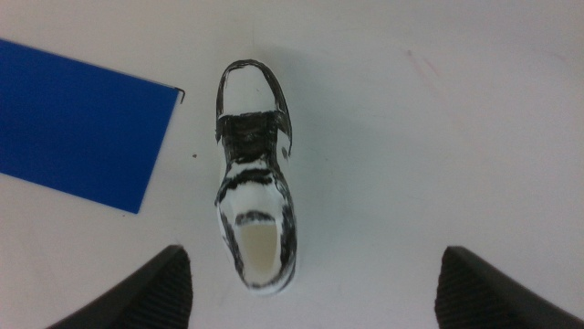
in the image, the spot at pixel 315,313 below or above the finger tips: below
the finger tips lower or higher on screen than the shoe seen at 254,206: lower
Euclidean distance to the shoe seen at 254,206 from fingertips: 121 mm
